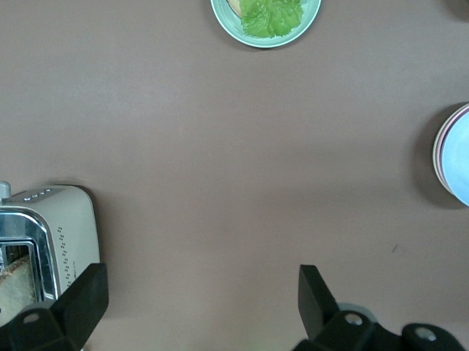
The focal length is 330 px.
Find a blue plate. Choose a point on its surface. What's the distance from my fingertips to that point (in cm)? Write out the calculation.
Where the fingertips would meet: at (202, 284), depth ≈ 16.4 cm
Blue plate: at (468, 159), depth ≈ 60.1 cm
Forward = object depth - fingertip depth = 60.1 - 16.4 = 43.7 cm
Right of the fingertips ≈ 46.8 cm
Down from the fingertips ≈ -6.7 cm
Total distance = √(forward² + right² + down²) = √(43.7² + 46.8² + (-6.7)²) = 64.4 cm
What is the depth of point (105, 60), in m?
0.608
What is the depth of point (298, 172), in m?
0.634
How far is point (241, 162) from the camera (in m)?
0.631
